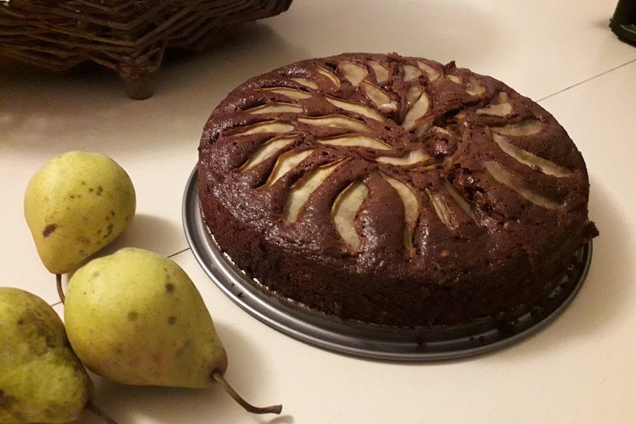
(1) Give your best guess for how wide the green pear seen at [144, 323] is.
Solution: The green pear seen at [144, 323]: about 6.9 cm.
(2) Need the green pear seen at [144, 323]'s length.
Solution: 12.9 cm end to end.
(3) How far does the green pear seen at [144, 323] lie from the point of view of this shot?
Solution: It's about 44.8 cm away.
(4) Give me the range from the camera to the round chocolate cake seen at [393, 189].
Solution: About 53.2 cm from the camera.
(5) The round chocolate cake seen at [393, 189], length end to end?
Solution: Looks like 24.7 cm.
